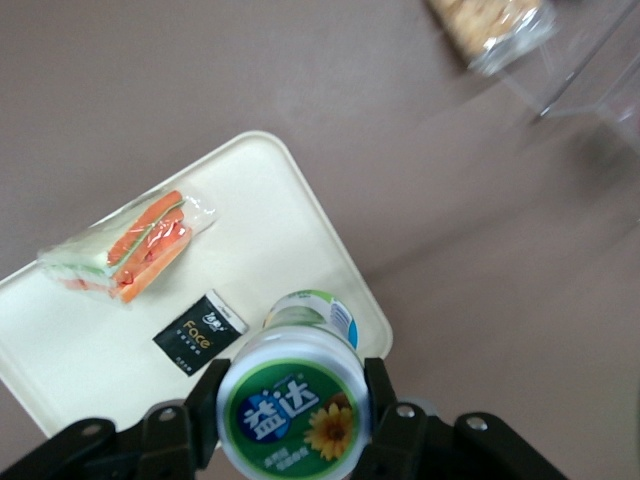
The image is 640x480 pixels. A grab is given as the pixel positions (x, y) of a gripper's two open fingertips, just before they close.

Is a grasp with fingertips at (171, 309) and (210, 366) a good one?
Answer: Yes

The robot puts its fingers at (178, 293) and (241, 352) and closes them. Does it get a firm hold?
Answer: No

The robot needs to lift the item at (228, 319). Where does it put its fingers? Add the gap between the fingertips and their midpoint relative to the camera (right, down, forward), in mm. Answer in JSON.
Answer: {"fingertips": [[178, 304], [225, 354]], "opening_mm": 70, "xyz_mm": [-125, 92, 395]}

